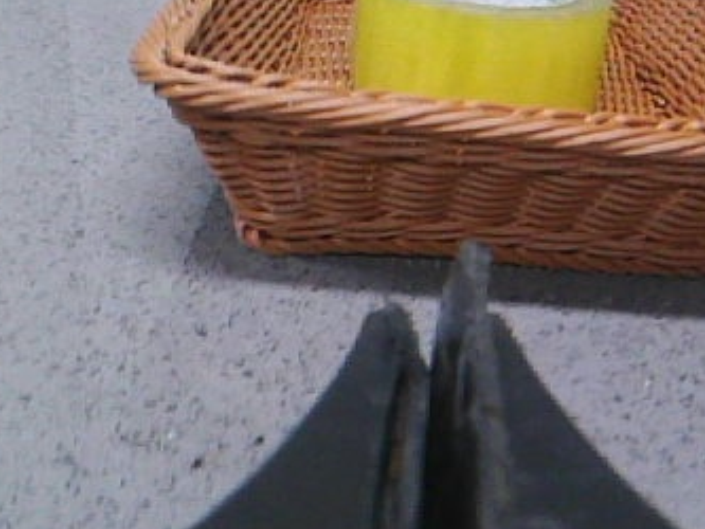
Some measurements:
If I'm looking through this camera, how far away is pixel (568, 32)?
Pixel (568, 32) sits 40.0 centimeters from the camera.
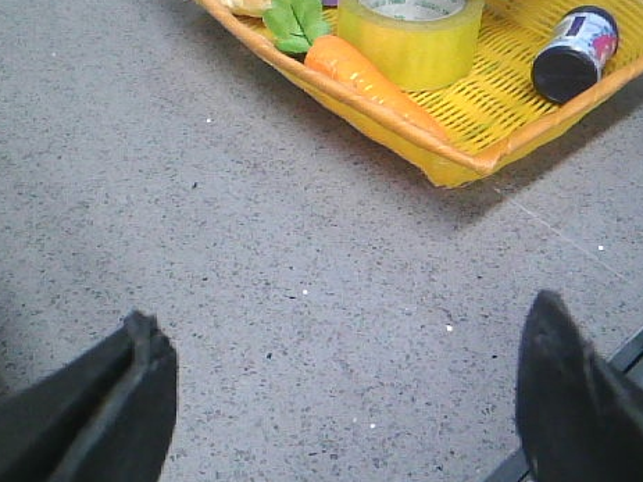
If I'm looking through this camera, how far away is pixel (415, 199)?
Pixel (415, 199) sits 43.1 centimeters from the camera.
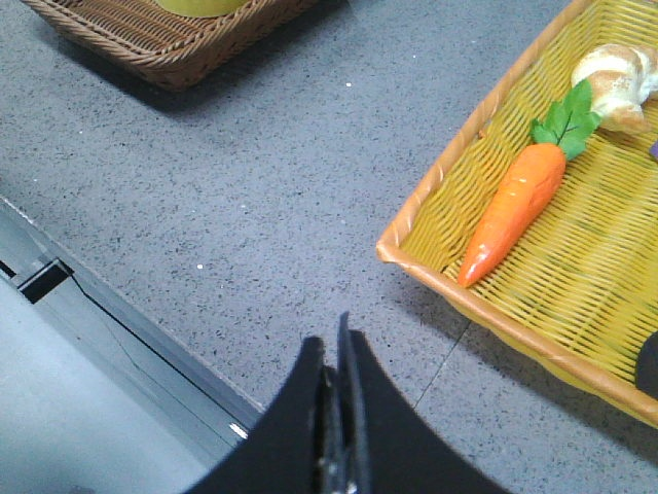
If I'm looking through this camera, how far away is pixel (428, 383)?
Pixel (428, 383) sits 32.1 centimeters from the camera.
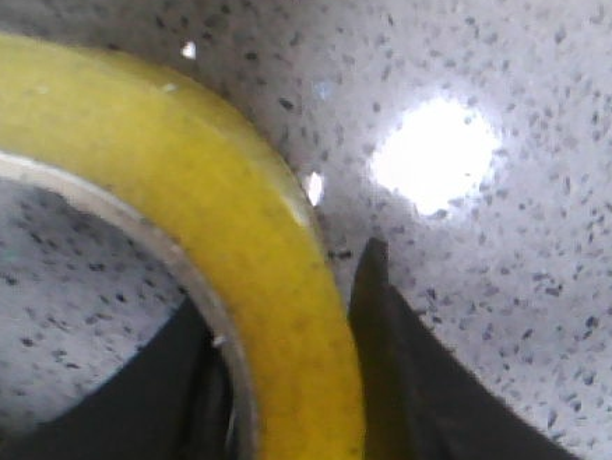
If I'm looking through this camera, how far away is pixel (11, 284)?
Pixel (11, 284) sits 14.7 centimeters from the camera.
